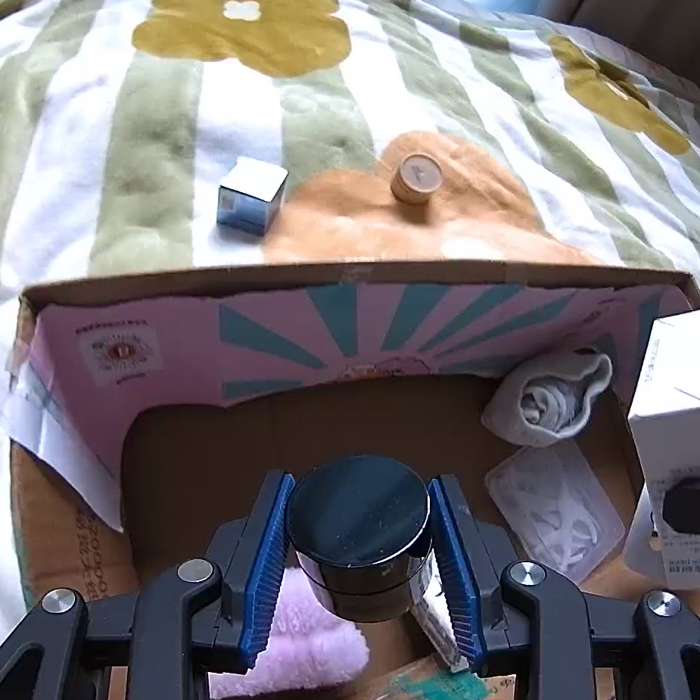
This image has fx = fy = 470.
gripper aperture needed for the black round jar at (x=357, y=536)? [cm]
Looks like 3.2 centimeters.
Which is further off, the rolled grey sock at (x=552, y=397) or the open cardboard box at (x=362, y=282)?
The rolled grey sock sits farther back.
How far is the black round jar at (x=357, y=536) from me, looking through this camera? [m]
The black round jar at (x=357, y=536) sits about 0.102 meters away.
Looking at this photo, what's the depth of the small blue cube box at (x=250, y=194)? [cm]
Maybe 29.0 centimeters.
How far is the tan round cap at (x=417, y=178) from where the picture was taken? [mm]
That's 339 millimeters.
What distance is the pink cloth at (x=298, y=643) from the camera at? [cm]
15.8 centimeters or so.
